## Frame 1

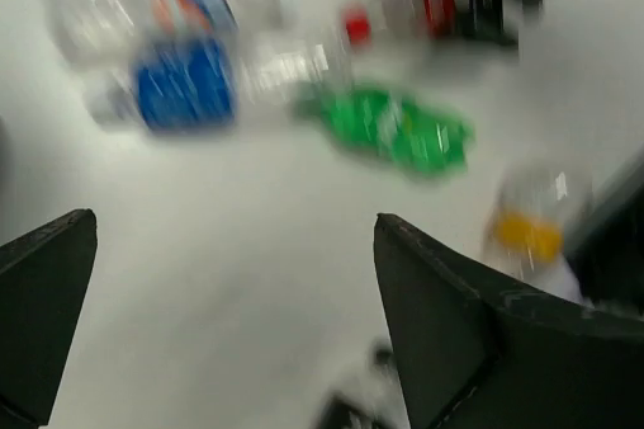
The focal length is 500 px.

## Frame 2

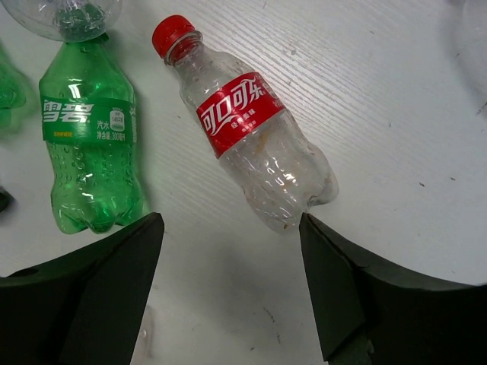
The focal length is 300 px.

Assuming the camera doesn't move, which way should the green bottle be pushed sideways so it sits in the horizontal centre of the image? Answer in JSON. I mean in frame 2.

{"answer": "right"}

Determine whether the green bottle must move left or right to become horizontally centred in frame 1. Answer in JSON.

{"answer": "left"}

